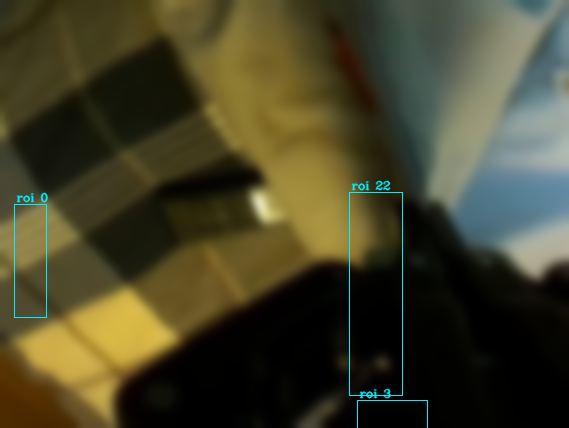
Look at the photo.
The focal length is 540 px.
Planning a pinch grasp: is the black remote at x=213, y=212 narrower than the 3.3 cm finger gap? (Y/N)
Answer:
N
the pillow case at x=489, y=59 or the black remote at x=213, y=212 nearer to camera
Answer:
The nearer to the camera, of the pillow case at x=489, y=59 and the black remote at x=213, y=212, is the pillow case.
